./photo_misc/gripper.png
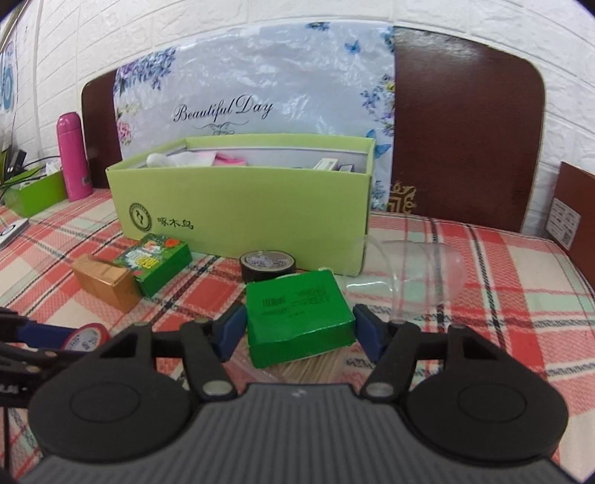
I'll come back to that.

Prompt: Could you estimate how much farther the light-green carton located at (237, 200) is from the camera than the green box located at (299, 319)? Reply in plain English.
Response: Measured from the camera, the light-green carton located at (237, 200) sits behind the green box located at (299, 319) by 9.0 cm.

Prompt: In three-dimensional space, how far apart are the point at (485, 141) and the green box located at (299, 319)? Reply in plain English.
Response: The distance separating the point at (485, 141) and the green box located at (299, 319) is roughly 31.5 cm.

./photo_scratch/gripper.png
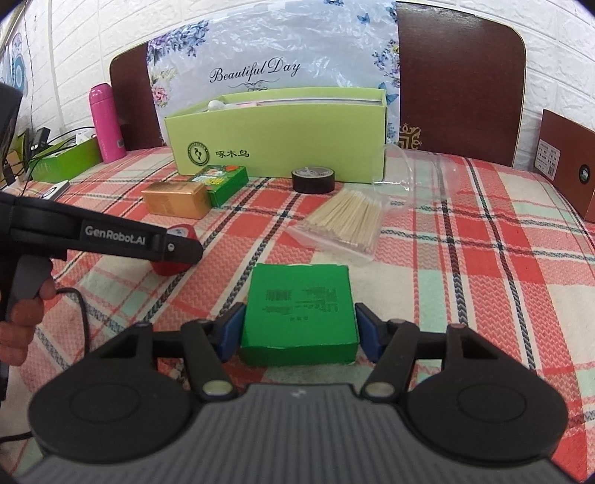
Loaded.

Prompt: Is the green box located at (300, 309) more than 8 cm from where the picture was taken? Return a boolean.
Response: true

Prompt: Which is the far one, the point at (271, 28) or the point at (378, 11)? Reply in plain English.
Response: When the point at (271, 28) and the point at (378, 11) are compared by camera distance, the farther is the point at (271, 28).

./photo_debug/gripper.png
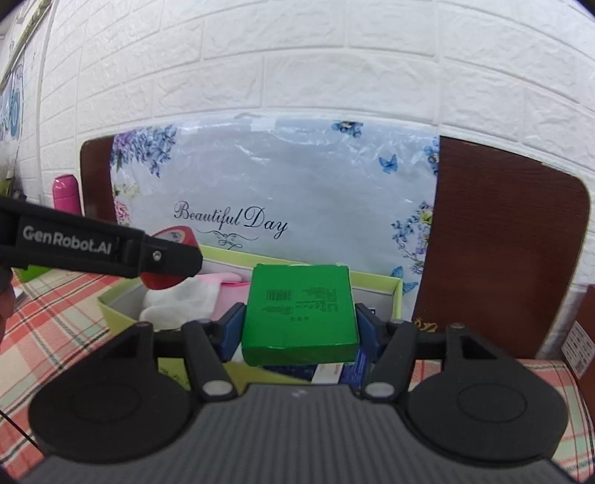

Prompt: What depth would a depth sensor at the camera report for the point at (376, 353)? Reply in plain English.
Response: From where the picture was taken, the point at (376, 353) is about 9.2 cm away.

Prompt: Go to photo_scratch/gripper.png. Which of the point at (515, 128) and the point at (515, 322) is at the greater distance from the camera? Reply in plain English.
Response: Of the point at (515, 128) and the point at (515, 322), the more remote from the camera is the point at (515, 128).

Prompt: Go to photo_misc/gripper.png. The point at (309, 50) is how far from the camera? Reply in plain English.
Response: The point at (309, 50) lies at roughly 28.5 cm from the camera.

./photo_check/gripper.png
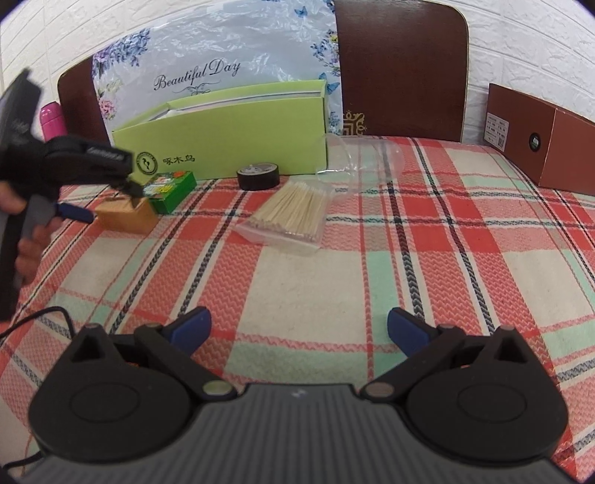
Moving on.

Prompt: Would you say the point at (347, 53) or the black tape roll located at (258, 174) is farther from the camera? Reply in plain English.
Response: Of the point at (347, 53) and the black tape roll located at (258, 174), the more distant from the viewpoint is the point at (347, 53).

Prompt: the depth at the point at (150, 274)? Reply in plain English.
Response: In this image, the depth of the point at (150, 274) is roughly 20.2 cm.

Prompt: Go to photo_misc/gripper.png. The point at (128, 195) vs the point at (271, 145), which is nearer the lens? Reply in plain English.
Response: Weighing the point at (128, 195) against the point at (271, 145) for camera distance, the nearer is the point at (128, 195).

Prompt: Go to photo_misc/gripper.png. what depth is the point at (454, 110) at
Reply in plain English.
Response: The point at (454, 110) appears at a camera distance of 26.7 cm.

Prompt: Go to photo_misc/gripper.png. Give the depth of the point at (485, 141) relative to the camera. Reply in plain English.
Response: The point at (485, 141) lies at roughly 26.9 cm from the camera.

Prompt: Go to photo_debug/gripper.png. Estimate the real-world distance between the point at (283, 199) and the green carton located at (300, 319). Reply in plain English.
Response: The segment joining the point at (283, 199) and the green carton located at (300, 319) has a length of 19.4 cm.

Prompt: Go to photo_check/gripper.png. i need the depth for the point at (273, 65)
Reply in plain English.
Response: As far as I can tell, the point at (273, 65) is 36.7 cm from the camera.

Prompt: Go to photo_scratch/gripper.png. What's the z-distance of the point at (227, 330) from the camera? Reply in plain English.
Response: The distance between the lens and the point at (227, 330) is 10.1 cm.

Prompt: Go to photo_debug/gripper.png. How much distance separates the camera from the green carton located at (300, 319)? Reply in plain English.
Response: The green carton located at (300, 319) is at a depth of 12.9 cm.

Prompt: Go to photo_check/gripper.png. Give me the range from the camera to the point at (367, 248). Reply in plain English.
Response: As far as I can tell, the point at (367, 248) is 21.1 cm from the camera.

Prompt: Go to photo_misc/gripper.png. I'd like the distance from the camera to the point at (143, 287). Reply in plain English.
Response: As far as I can tell, the point at (143, 287) is 19.9 cm from the camera.

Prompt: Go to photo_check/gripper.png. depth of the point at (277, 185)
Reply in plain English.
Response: The camera depth at the point at (277, 185) is 29.7 cm.

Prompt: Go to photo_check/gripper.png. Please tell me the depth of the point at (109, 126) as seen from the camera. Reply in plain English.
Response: Looking through the camera, the point at (109, 126) is about 45.1 cm away.

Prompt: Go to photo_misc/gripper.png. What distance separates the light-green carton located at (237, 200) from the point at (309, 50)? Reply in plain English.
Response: A straight line from the light-green carton located at (237, 200) to the point at (309, 50) would be 22.5 cm long.

